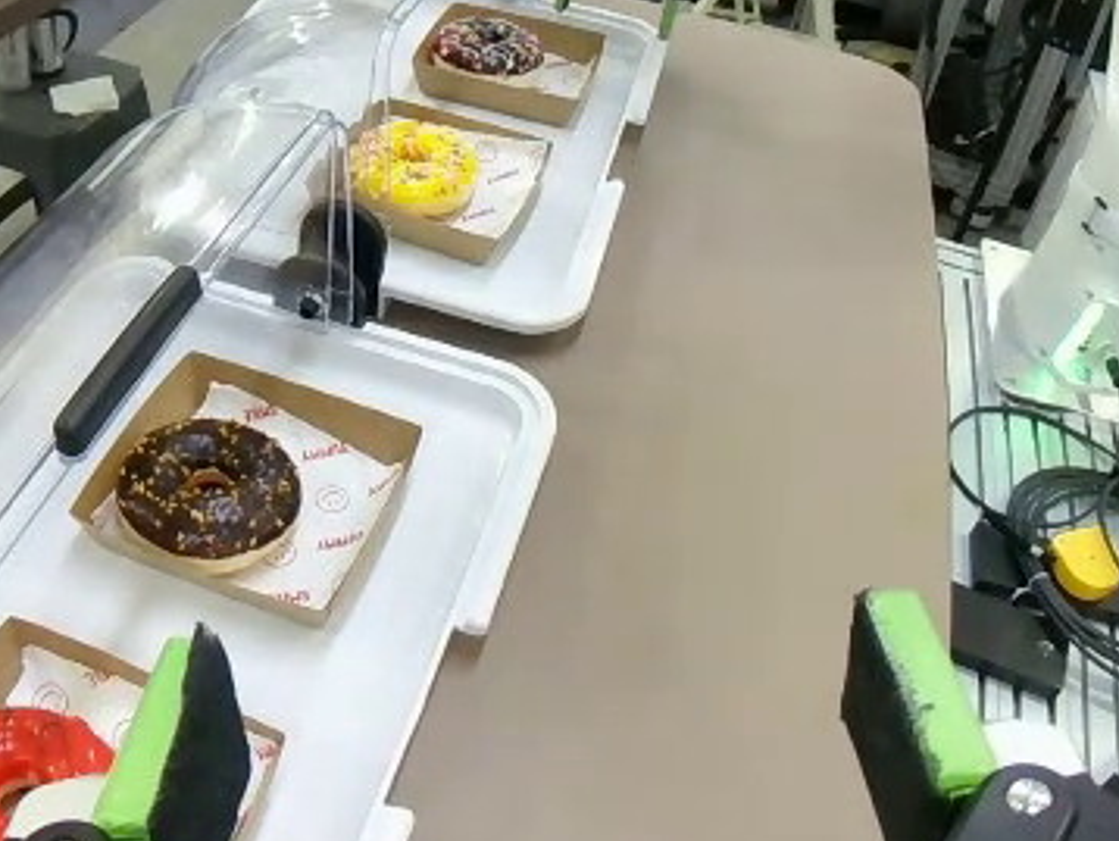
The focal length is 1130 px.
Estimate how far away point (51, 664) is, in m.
0.485
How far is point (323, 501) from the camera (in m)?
0.579
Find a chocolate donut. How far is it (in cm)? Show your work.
Location: (204, 486)
Edge pixels: (117, 490), (298, 490)
Span in the image = 298 − 117 = 181 px
Physical span ≈ 9.1 cm
Distance from the camera = focal length × physical span ÷ span in the image = 1130 × 9.1 ÷ 181 = 56.8 cm
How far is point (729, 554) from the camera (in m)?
0.597
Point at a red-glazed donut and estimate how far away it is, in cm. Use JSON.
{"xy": [10, 751], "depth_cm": 42.4}
